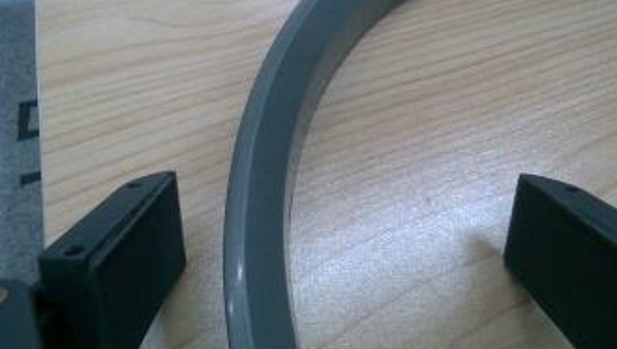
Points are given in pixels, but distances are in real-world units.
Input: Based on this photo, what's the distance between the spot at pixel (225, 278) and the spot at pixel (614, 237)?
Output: ~6.5 cm
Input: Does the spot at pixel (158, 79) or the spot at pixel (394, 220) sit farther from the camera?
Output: the spot at pixel (158, 79)
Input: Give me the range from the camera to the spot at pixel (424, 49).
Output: ~13.7 cm
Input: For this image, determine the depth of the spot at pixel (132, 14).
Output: ~14.4 cm
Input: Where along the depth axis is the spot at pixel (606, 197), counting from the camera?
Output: ~11.1 cm
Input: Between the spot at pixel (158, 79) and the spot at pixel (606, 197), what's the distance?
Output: ~13.6 cm
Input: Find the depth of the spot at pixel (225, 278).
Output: ~7.2 cm
